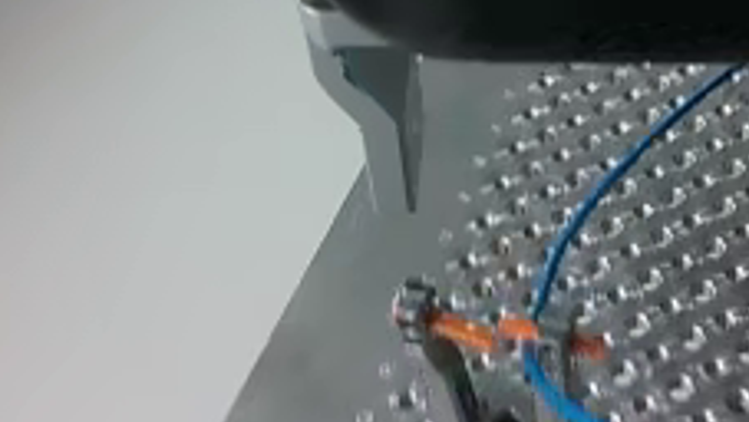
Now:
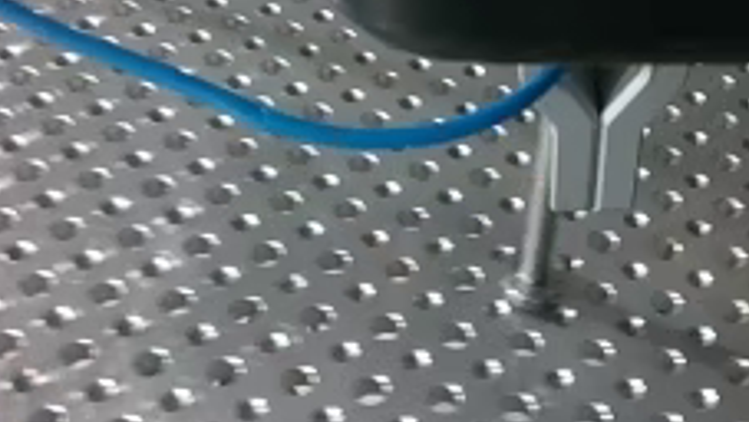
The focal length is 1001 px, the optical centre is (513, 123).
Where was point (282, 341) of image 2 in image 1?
out of view
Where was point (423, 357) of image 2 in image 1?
out of view
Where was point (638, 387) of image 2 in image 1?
out of view
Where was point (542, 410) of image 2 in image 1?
out of view
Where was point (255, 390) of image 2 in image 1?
out of view
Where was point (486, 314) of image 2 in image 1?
out of view
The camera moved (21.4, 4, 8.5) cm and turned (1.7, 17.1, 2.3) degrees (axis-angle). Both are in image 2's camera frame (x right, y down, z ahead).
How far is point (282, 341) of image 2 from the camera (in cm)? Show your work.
In image 1: out of view, so can't triangulate
Estimated depth ≈ 28.1 cm
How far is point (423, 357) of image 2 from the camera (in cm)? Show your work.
In image 1: out of view, so can't triangulate
Estimated depth ≈ 28.0 cm
